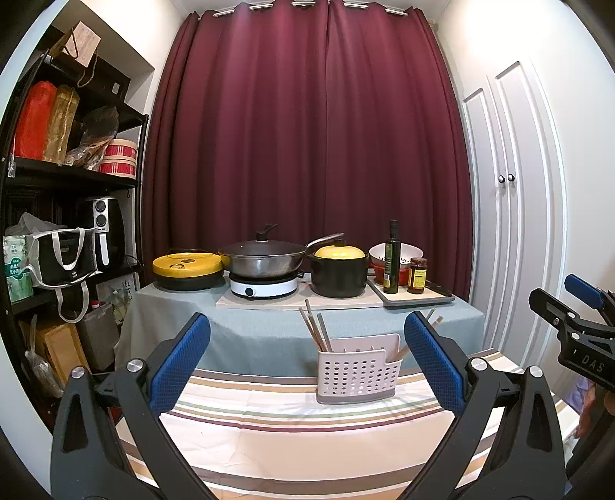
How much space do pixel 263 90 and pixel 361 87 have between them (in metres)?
0.541

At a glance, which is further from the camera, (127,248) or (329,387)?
(127,248)

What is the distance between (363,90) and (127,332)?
5.153ft

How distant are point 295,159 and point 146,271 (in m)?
0.992

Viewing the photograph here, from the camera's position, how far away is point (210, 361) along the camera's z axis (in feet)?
2.225

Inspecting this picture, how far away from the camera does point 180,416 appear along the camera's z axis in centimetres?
36.2

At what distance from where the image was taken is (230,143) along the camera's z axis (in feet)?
3.634

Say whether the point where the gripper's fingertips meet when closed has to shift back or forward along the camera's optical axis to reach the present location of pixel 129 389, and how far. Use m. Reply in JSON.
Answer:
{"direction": "back", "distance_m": 0.080}

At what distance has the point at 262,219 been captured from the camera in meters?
1.208

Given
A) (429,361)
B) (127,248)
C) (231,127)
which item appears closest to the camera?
(429,361)

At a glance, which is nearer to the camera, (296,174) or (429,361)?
(429,361)

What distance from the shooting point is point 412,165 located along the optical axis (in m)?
1.114

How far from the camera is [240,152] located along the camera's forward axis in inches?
44.89

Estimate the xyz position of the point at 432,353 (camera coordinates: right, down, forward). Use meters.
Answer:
(0.051, 0.043, 0.081)

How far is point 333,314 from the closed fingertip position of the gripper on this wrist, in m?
0.649

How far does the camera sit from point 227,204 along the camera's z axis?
1150mm

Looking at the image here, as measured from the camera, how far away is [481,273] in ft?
3.455

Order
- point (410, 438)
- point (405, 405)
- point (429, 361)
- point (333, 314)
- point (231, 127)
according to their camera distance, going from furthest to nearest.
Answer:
point (231, 127) → point (333, 314) → point (405, 405) → point (410, 438) → point (429, 361)

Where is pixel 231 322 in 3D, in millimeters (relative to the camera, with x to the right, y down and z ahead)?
(-242, 233, 692)

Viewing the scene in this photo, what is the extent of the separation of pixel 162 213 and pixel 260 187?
0.558m

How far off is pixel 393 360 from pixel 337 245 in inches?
20.11

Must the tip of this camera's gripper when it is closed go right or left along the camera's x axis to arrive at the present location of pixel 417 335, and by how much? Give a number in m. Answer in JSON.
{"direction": "right", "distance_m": 0.051}

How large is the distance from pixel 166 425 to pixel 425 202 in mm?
1384

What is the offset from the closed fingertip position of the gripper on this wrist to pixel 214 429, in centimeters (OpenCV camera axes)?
(-19.0, 33.2, 21.7)

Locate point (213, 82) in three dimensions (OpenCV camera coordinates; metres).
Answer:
(-0.548, -0.963, 1.051)

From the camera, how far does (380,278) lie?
94.6 cm
